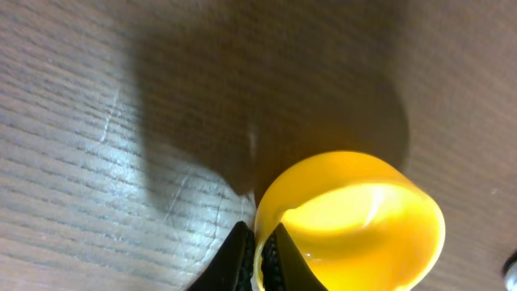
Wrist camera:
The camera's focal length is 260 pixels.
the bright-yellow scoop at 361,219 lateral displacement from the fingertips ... right by 43 millimeters
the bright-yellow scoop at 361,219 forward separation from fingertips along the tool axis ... 15 millimeters
